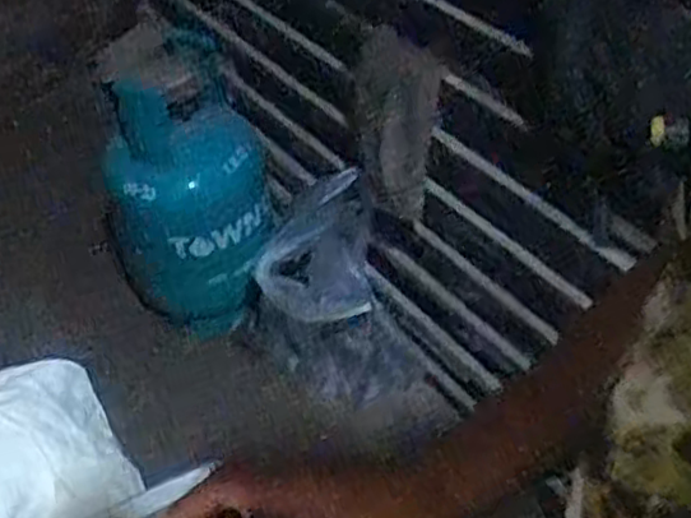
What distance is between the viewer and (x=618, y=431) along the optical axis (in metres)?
0.30

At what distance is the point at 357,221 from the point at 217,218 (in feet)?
0.84

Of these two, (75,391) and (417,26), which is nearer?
(75,391)

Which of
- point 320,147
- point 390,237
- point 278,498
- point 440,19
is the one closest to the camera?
point 278,498

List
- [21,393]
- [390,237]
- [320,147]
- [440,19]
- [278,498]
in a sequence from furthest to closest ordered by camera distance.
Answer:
[390,237], [320,147], [440,19], [21,393], [278,498]

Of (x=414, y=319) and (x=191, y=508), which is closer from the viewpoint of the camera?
(x=191, y=508)

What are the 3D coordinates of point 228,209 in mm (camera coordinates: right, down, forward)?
(-196, -82, 1414)

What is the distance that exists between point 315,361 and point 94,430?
0.97 metres

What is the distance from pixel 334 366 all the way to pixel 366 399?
0.09 meters

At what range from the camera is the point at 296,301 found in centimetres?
138.6

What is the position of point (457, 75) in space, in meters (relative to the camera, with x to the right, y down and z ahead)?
(0.140, -0.231, 1.067)

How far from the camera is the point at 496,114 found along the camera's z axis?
1.07 m

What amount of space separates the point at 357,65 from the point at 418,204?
0.945ft

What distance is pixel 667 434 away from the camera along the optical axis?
11.01 inches

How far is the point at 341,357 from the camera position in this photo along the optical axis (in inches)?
59.50

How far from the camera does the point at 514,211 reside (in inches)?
45.32

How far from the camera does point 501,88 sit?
1.06 metres

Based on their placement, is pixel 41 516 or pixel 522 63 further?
pixel 522 63

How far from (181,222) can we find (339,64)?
44.3 centimetres

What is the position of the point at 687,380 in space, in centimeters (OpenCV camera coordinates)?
(11.0, 3.9, 27.6)

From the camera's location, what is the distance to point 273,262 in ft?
4.65

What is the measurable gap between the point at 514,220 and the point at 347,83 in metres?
0.29

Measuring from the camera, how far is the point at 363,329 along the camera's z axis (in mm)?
1488
